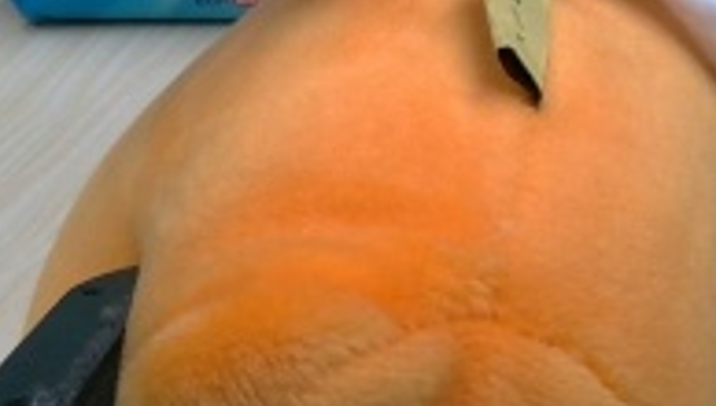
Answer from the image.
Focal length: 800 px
(1) For the log: distance between the point at (x=190, y=179) and the orange plush toy at (x=433, y=378) (m)? Just the number.
Solution: 0.033
(2) Assess if the point at (x=669, y=46) is at a larger distance from the camera than the orange plush toy at (x=433, y=378).
Solution: Yep
(3) Under 0.03 meters from the camera, the point at (x=60, y=341)?
Solution: Nope
(4) need distance the point at (x=230, y=274) to the point at (x=60, y=341)
(Unit: m) Just the number.
Solution: 0.022
(5) Report the depth value at the point at (x=190, y=179). (Unit: m) Just the number.
Solution: 0.079
